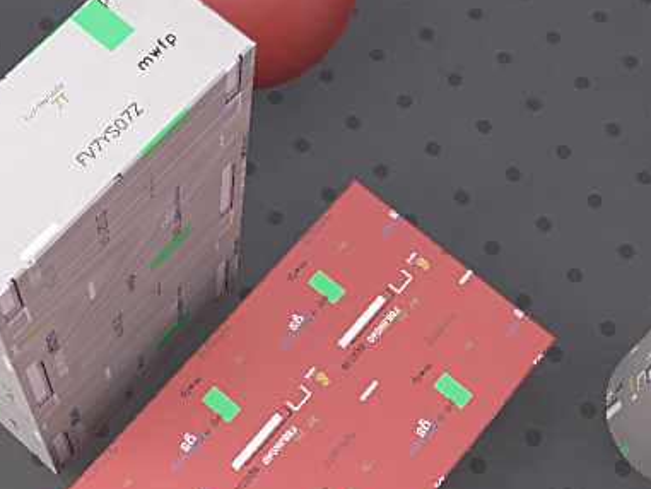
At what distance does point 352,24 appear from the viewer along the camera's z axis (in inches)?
21.09

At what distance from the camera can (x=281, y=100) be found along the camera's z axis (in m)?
0.52

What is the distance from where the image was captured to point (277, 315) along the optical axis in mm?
449

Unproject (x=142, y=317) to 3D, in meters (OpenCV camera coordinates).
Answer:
(-0.055, 0.022, 0.415)

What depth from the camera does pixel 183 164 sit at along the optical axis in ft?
1.14

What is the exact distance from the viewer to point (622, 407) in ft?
1.53

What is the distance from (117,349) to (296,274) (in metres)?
0.07

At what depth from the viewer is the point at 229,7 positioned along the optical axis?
0.46 m

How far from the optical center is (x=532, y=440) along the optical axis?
1.582 feet

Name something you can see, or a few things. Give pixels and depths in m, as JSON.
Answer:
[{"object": "box", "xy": [84, 209], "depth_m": 0.311}]

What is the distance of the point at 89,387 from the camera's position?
0.42 m

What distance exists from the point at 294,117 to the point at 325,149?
0.057 ft

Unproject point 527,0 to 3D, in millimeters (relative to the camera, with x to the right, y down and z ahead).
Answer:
(79, -96, 546)
